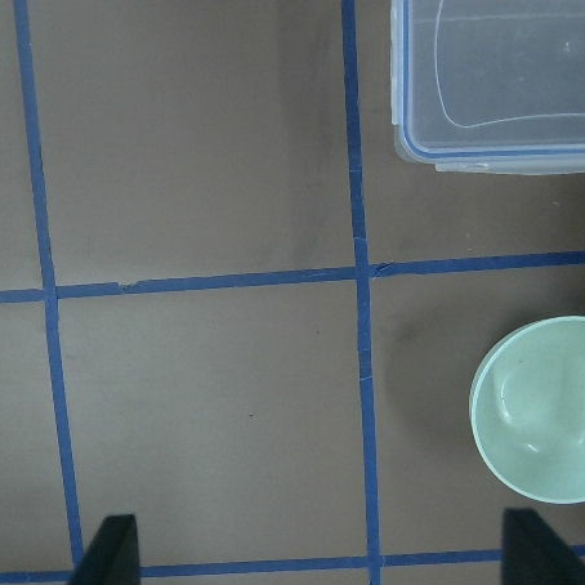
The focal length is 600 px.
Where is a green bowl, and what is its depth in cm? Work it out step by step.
Location: (568, 392)
Edge pixels: (567, 317), (567, 503)
Size in pixels = 503 - 317 = 186 px
True size ≈ 13.4 cm
Depth = focal length × true size / size in pixels = 600 × 13.4 / 186 = 43.2 cm
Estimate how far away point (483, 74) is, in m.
0.387
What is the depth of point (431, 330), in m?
0.468
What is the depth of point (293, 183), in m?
0.456
